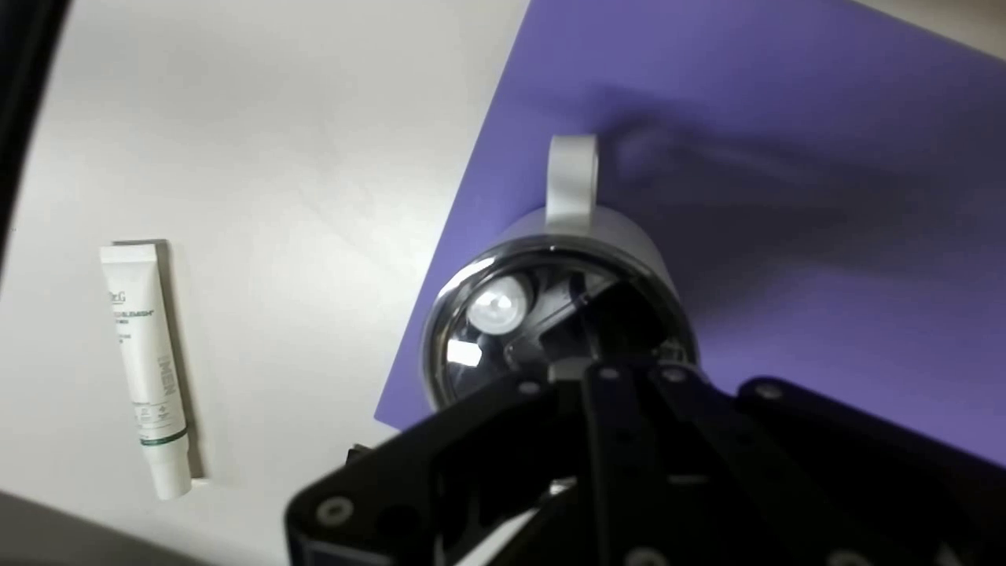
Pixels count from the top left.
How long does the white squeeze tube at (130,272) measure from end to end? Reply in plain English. My estimate is 5.6 in.
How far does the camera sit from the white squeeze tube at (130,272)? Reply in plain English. About 11.8 in.
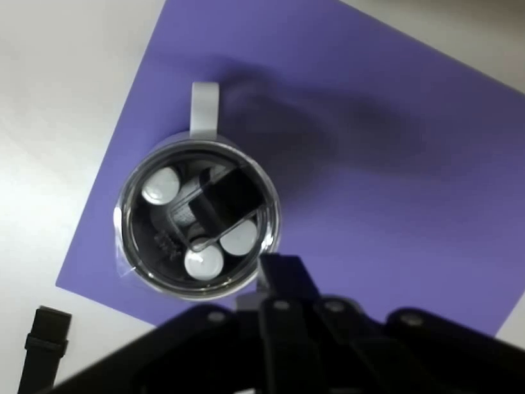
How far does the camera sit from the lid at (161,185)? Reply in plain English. About 9.6 in.
